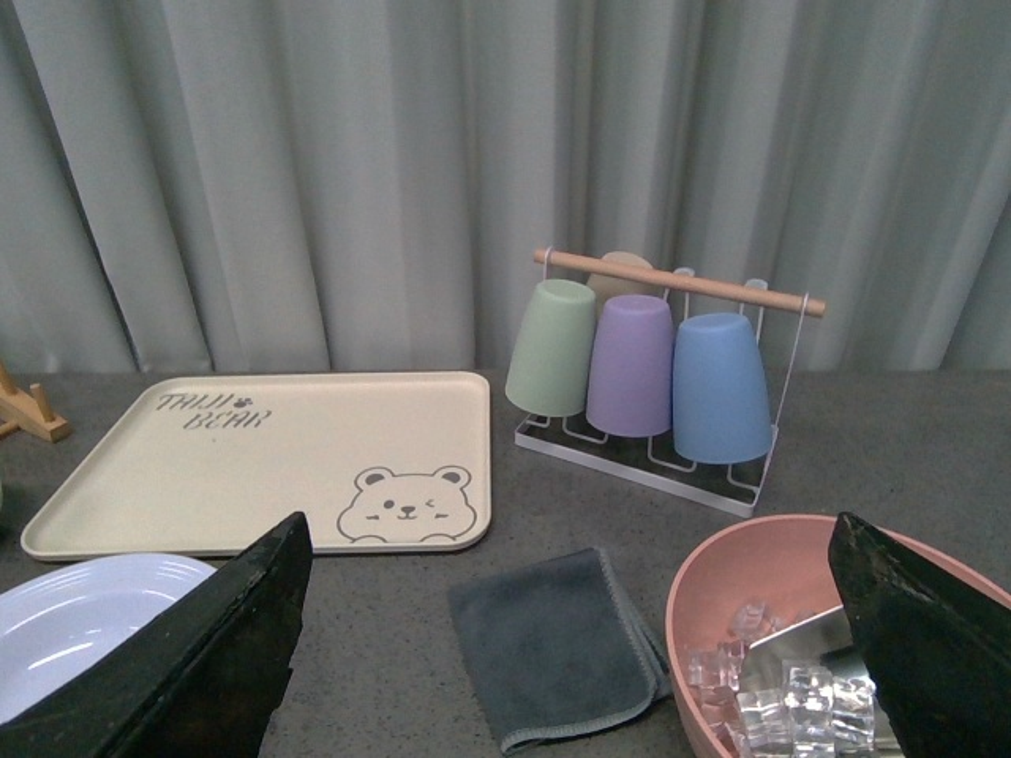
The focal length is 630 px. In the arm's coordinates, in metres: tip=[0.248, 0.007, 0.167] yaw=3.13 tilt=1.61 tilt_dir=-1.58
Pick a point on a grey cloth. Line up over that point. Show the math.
Grey cloth: pixel (552, 645)
Going straight down, the gripper lands: below the picture
Gap right in the picture ≈ 0.015 m
Gap up in the picture ≈ 0.212 m
Picture right, in the arm's axes = (cos(yaw), sin(yaw)) = (cos(3.13), sin(3.13)) = (-1.000, 0.012)
Picture up, in the arm's axes = (-sin(yaw), cos(yaw)) = (-0.012, -1.000)
Move = gap right × picture right + gap up × picture up = 0.015 × (-1.000, 0.012) + 0.212 × (-0.012, -1.000) = (-0.018, -0.212) m
Goal = tip + move = (0.248, 0.007) + (-0.018, -0.212) = (0.230, -0.205) m
Distance to move = √((-0.018)² + (-0.212)²) = 0.213 m
Lined up before moving (within 0.02 m)? 0.213 ≥ 0.02, so no
